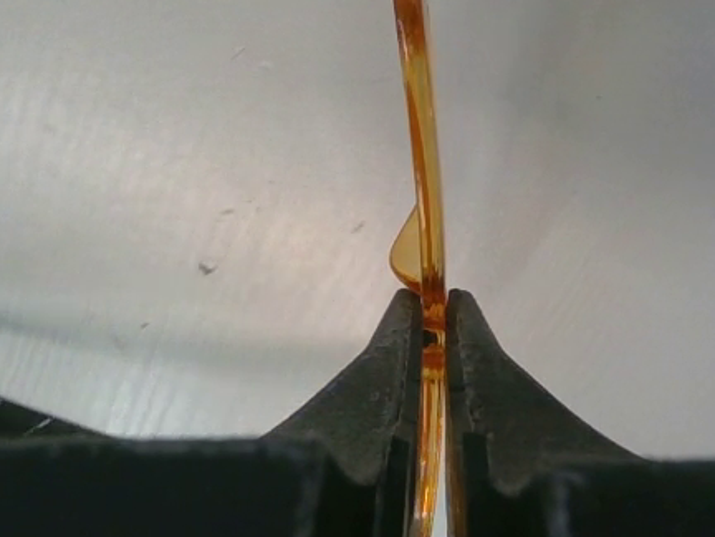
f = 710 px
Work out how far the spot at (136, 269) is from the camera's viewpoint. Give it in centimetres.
21.7 cm
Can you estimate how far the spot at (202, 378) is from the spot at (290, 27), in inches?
4.4 in
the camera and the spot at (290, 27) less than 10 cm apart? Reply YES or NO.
NO
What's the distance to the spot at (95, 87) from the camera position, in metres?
0.195 m
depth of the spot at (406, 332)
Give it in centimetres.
11.5 cm
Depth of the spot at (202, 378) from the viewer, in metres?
0.232 m
